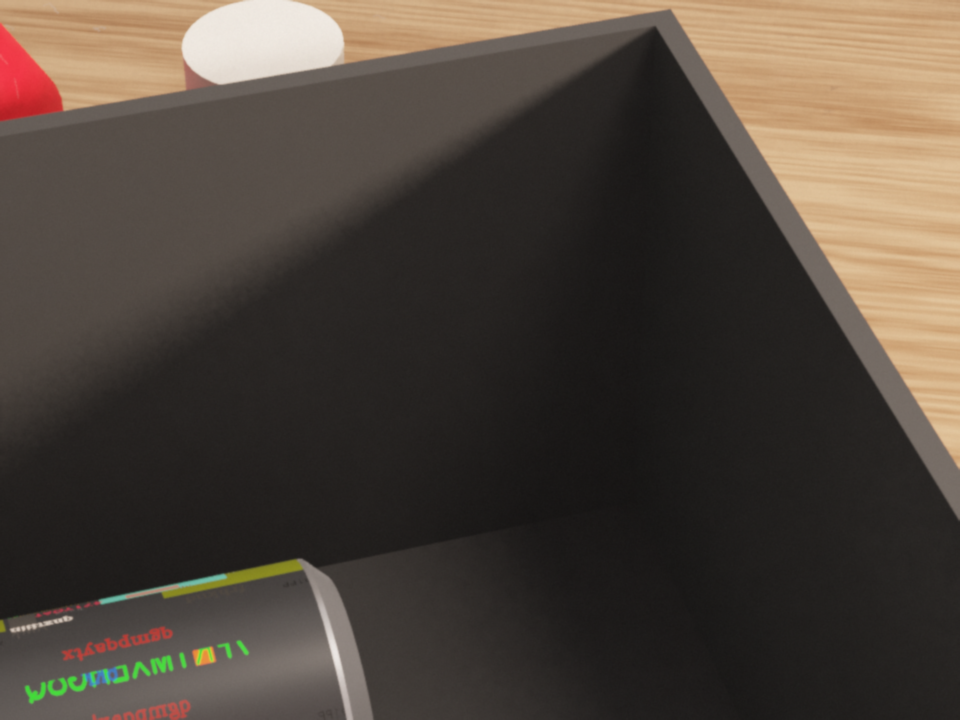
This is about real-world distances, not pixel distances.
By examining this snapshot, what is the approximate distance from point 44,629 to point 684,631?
0.441 feet

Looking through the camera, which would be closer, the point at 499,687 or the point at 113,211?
the point at 113,211

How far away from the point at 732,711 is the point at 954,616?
0.411 feet

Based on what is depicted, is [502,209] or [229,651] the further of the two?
[502,209]

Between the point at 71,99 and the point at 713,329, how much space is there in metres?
0.247

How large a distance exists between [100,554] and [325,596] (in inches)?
3.00

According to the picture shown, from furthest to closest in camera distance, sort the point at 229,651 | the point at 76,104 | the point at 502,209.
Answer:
the point at 76,104
the point at 502,209
the point at 229,651

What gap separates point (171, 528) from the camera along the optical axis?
1.729ft

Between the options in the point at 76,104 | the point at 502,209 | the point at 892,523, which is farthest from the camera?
the point at 76,104

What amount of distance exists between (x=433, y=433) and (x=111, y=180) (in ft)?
0.306

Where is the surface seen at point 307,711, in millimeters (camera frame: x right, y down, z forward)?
(-29, 59, 454)

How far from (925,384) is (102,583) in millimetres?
186

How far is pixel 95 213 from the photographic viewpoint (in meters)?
0.474

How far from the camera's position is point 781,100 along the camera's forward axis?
2.209 feet

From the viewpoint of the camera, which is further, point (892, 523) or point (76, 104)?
point (76, 104)

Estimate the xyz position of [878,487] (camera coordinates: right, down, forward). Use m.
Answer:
(0.061, 0.020, 0.416)

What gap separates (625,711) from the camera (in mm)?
515

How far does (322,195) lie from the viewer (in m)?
0.486

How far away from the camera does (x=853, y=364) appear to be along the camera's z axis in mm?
417

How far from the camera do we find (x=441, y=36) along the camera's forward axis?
69.6cm

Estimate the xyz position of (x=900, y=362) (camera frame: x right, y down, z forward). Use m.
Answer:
(0.093, 0.001, 0.597)

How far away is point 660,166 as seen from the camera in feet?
1.629

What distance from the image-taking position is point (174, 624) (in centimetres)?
46.0
